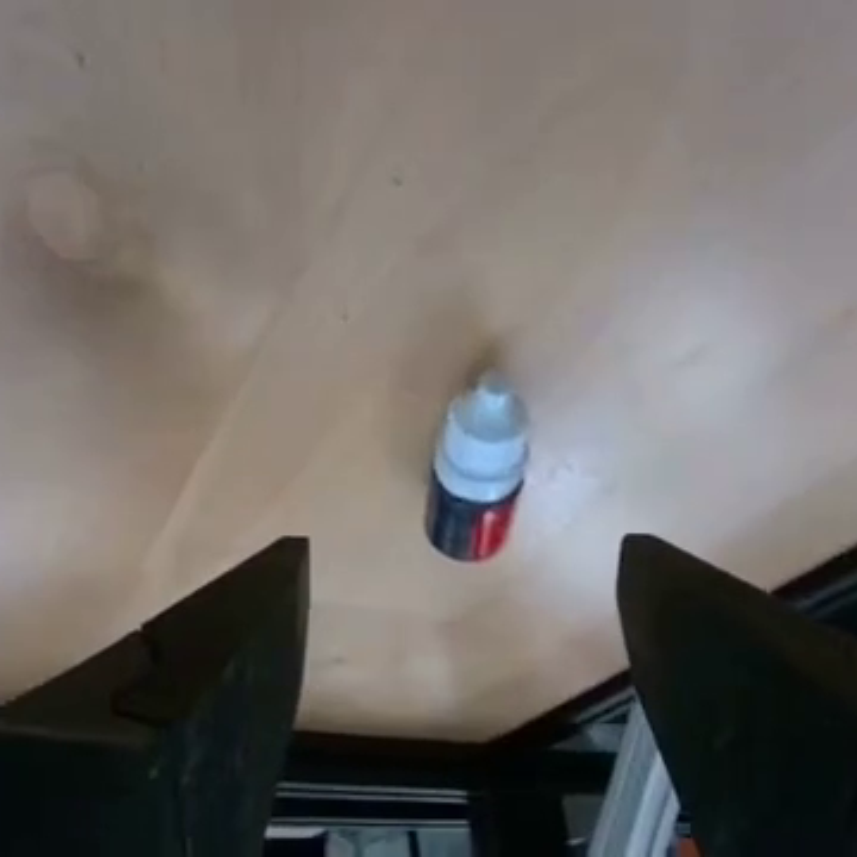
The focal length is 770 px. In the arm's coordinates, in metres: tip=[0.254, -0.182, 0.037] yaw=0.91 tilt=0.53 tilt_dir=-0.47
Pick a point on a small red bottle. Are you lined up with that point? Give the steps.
Small red bottle: pixel (477, 477)
Where the gripper would land: (419, 345)
Gap right in the picture ≈ 0.010 m
Gap up in the picture ≈ -0.023 m
Picture right, in the arm's axes = (cos(yaw), sin(yaw)) = (cos(0.91), sin(0.91)) = (0.614, 0.790)
Picture up, in the arm's axes = (-sin(yaw), cos(yaw)) = (-0.790, 0.614)
Move = gap right × picture right + gap up × picture up = 0.010 × (0.614, 0.790) + (-0.023) × (-0.790, 0.614) = (0.024, -0.006) m
Target = tip + move = (0.254, -0.182) + (0.024, -0.006) = (0.278, -0.188) m
Distance to move = √(0.024² + (-0.006)²) = 0.025 m
Lined up (within 0.02 m)? 0.025 ≥ 0.02, so no
